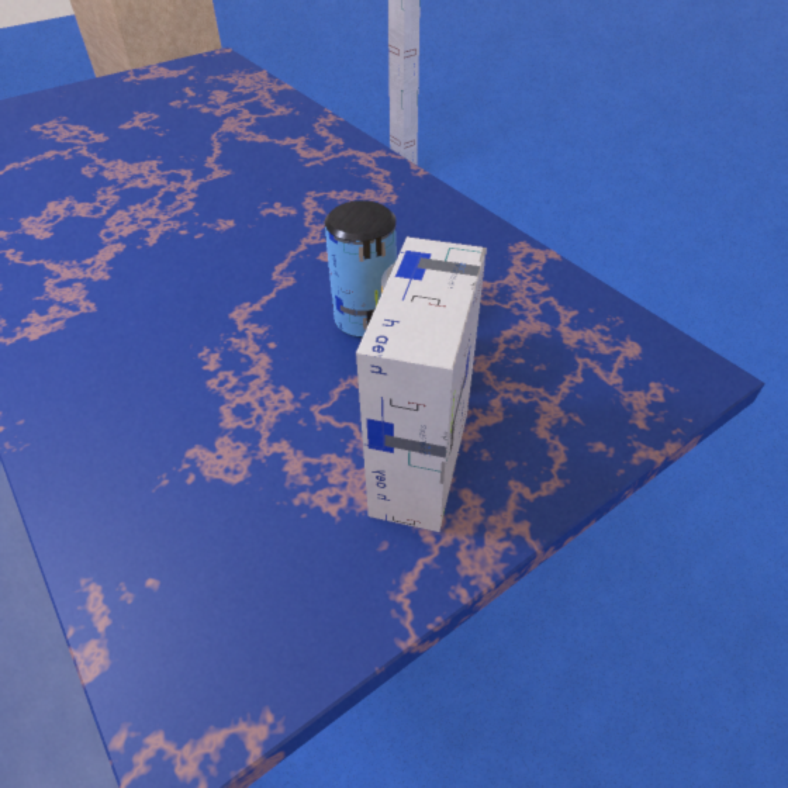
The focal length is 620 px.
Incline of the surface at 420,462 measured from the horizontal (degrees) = 90
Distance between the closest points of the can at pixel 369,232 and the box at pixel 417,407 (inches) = 4
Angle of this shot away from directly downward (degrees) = 43
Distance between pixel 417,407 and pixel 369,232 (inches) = 9
